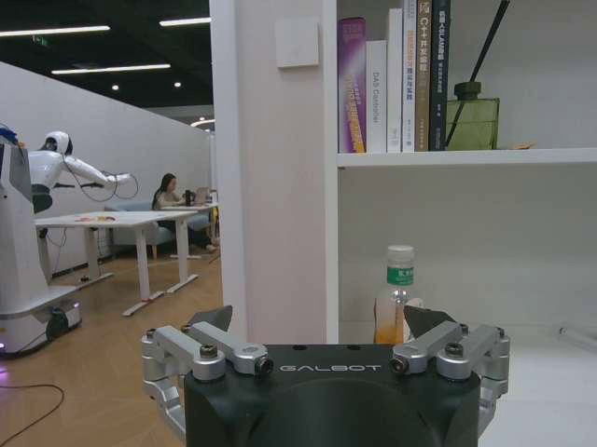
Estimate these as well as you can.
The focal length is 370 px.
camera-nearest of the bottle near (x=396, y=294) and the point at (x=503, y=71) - The bottle near (x=396, y=294)
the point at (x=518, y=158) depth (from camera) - 0.5 m
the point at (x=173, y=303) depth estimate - 3.2 m
